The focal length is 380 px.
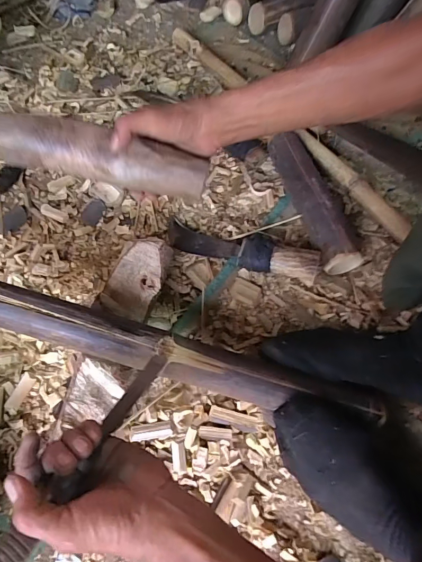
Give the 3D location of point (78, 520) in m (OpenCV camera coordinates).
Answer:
(-0.098, 0.173, 0.260)

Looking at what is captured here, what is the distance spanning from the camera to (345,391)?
0.49m

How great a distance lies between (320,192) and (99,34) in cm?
61.1

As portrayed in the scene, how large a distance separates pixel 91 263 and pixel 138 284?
112 millimetres

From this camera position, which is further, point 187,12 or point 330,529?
point 187,12

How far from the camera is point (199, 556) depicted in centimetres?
27.1

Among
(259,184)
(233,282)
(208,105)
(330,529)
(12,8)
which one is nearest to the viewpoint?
(208,105)

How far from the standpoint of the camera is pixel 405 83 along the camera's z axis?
39.1 cm

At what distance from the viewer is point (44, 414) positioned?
0.47 meters

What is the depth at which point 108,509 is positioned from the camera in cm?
27.1

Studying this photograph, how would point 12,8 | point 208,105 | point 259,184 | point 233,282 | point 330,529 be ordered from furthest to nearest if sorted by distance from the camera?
1. point 12,8
2. point 259,184
3. point 233,282
4. point 330,529
5. point 208,105

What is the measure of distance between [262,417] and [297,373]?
0.260 ft

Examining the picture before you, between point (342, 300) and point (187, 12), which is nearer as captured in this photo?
point (342, 300)

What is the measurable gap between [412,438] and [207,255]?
35.4 centimetres

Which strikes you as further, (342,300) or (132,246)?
(342,300)

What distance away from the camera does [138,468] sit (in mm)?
310

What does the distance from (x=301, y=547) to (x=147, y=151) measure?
1.565 feet

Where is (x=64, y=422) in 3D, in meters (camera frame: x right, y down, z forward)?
(-0.173, 0.165, 0.415)

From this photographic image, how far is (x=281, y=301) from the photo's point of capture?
0.59m

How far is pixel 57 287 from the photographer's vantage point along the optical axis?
0.54 metres

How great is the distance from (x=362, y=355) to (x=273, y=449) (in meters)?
0.16

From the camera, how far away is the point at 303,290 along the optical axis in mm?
604

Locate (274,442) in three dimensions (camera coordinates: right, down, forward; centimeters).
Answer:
(7.1, 20.4, 50.0)
